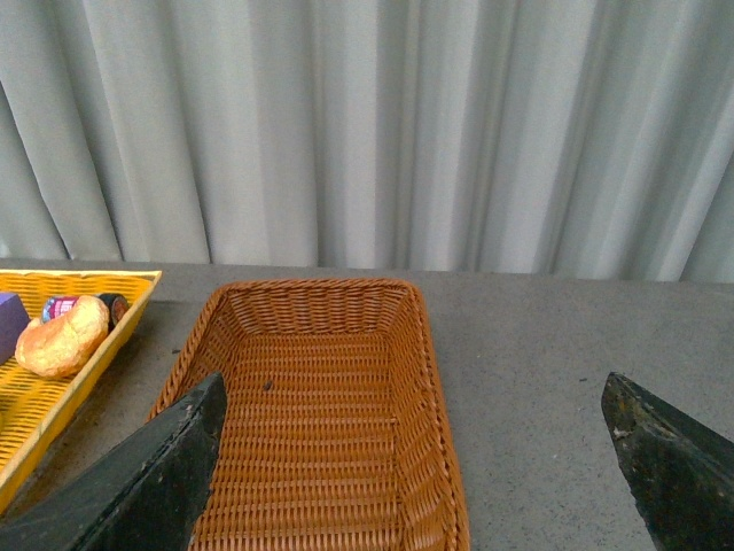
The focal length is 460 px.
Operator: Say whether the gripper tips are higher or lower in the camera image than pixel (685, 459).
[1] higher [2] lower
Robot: 1
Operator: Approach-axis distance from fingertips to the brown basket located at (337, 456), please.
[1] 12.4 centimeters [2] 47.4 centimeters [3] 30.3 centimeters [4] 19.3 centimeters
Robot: 4
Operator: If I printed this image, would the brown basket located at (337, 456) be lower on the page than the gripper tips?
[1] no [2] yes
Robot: 2
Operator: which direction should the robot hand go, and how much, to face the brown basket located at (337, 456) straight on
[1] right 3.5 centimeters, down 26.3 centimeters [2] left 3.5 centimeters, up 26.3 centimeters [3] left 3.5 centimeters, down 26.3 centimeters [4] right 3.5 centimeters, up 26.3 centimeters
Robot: 3
